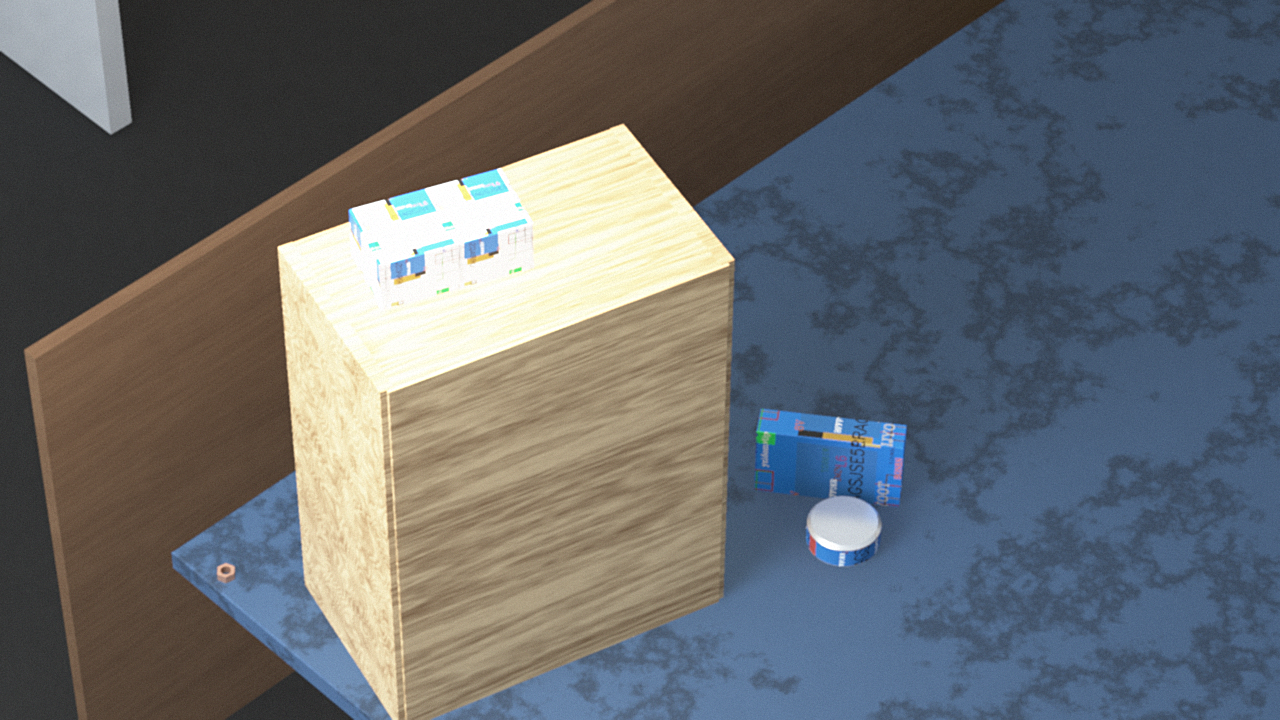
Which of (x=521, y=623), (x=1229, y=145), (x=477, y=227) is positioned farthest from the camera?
(x=1229, y=145)

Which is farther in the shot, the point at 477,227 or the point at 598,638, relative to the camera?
the point at 598,638

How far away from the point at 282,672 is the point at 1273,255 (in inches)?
55.54

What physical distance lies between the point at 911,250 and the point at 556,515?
841 mm

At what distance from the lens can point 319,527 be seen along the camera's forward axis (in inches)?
167.86

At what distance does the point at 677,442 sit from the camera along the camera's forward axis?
4167 mm

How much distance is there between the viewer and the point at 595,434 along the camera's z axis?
4.089m

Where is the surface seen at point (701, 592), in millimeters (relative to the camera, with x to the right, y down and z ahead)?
(69, 261, 4362)

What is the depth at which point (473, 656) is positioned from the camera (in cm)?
423.0

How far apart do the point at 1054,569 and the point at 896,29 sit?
3.979 feet

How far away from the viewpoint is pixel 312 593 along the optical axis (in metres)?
4.387

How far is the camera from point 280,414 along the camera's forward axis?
15.840 feet

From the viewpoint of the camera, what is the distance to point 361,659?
14.091ft

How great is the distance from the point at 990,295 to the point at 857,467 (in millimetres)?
396

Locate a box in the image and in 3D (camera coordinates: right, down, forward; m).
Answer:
(441, 239), at (-0.202, -0.123, 3.951)

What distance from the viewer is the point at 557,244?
4.040 meters

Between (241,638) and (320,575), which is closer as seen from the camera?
(320,575)

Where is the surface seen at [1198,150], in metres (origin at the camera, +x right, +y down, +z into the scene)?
(0.711, -0.267, 4.940)
